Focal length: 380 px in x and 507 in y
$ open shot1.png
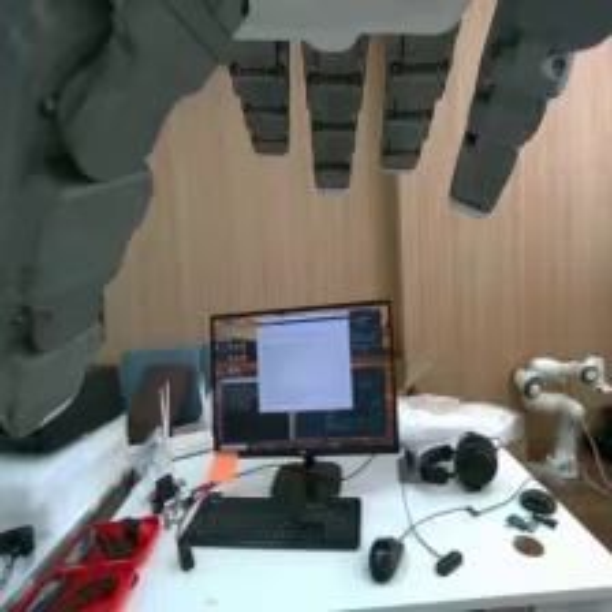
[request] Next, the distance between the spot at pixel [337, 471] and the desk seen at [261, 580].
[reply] 0.38 m
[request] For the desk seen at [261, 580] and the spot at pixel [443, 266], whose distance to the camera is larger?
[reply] the spot at pixel [443, 266]
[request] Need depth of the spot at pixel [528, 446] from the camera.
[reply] 2.69 m
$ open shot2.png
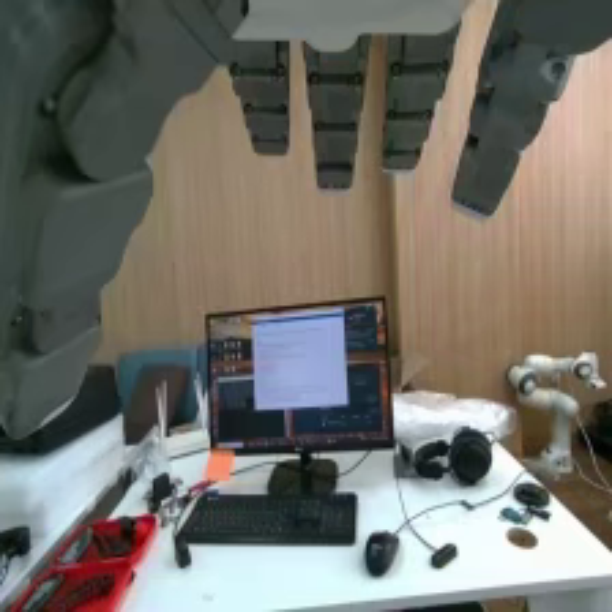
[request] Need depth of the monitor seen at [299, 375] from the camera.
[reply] 1.08 m
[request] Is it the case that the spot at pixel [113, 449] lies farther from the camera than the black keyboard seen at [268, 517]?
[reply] yes
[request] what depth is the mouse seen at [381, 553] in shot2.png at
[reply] 0.77 m
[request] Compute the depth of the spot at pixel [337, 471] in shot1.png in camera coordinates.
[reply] 1.12 m
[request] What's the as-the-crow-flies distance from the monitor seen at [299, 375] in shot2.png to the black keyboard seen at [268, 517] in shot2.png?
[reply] 0.30 m
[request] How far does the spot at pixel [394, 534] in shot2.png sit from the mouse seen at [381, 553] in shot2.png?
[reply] 0.07 m
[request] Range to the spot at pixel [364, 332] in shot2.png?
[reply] 1.06 m
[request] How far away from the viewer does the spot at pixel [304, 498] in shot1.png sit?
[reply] 1.01 m
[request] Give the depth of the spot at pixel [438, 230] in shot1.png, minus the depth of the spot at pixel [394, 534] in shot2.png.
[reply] 1.66 m
